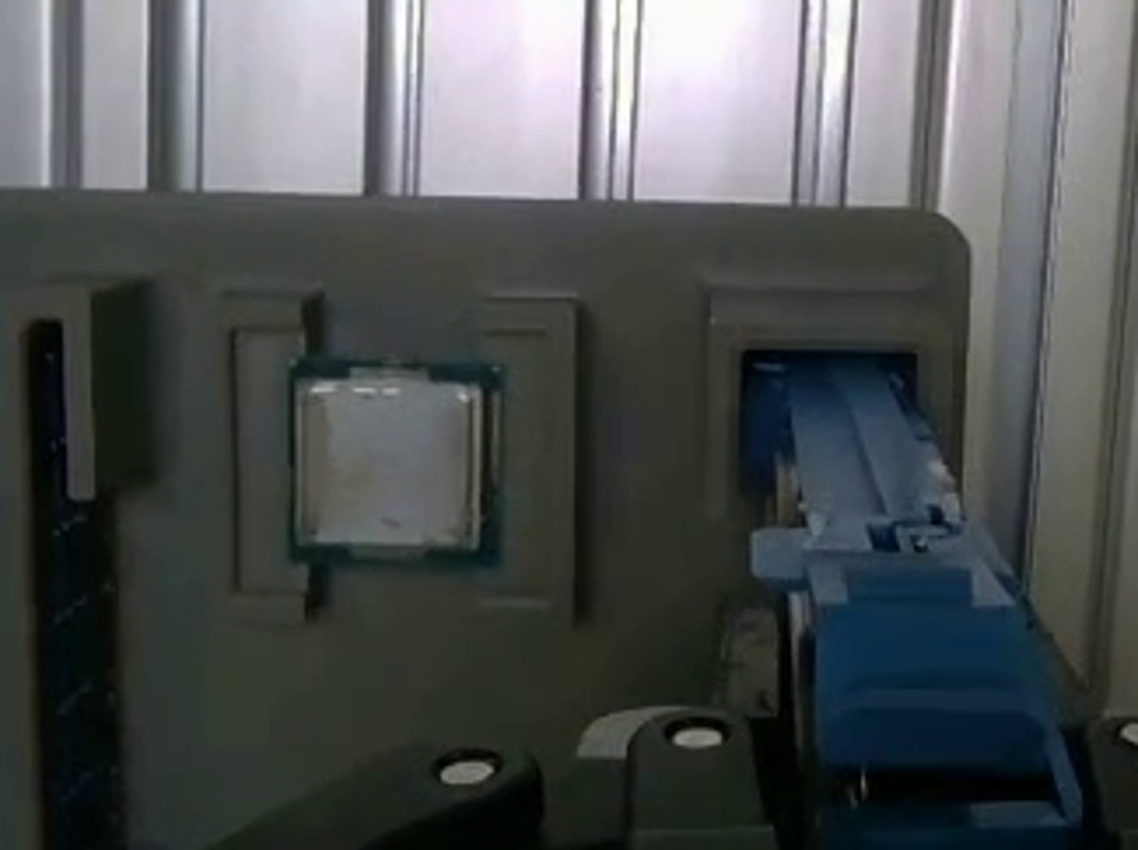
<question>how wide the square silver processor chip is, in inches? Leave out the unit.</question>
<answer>1.4</answer>
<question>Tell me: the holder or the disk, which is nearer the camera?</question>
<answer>disk</answer>
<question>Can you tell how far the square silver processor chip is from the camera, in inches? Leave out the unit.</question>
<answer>9.4</answer>
